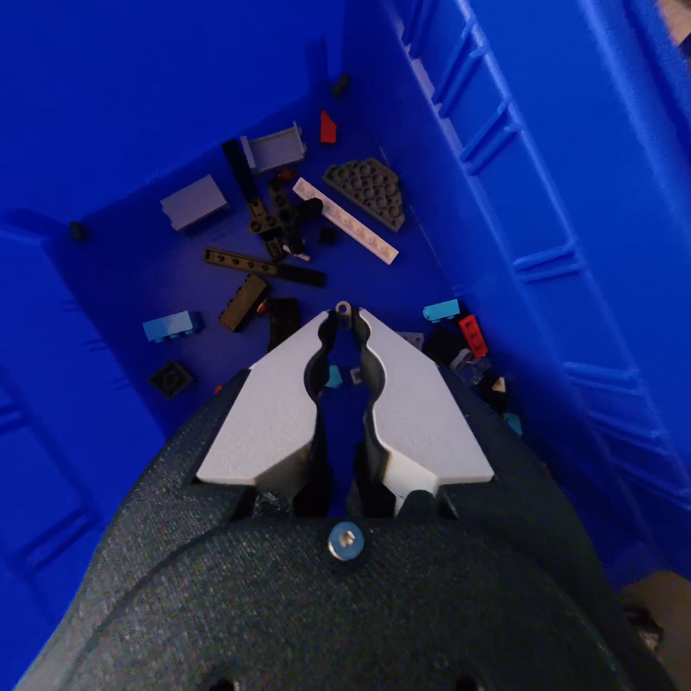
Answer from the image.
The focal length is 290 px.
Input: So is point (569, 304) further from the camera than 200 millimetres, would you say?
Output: Nope
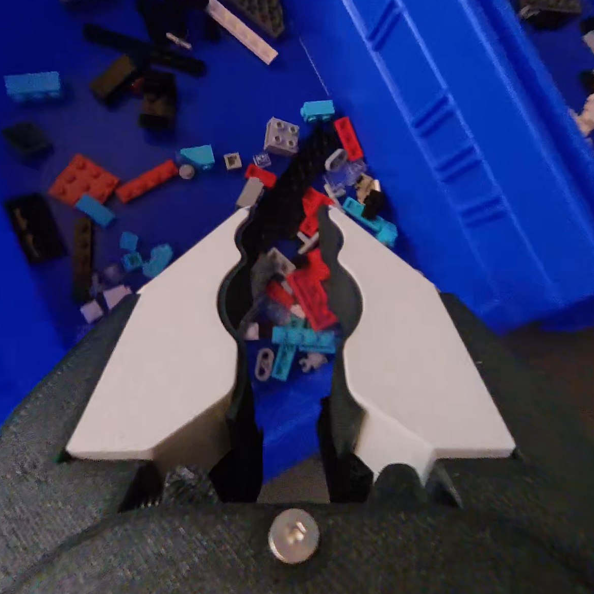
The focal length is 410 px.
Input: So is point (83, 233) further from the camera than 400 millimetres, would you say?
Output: Nope
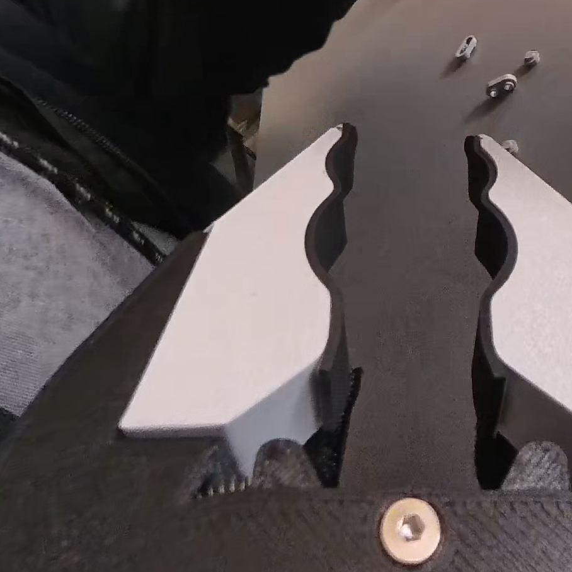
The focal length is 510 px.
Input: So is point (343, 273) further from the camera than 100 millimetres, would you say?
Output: Yep
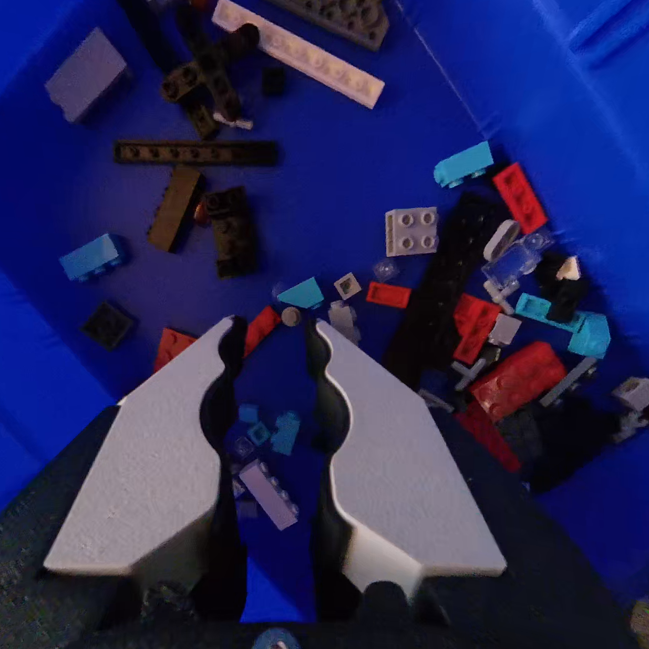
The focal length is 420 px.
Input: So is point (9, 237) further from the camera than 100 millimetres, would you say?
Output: Yep
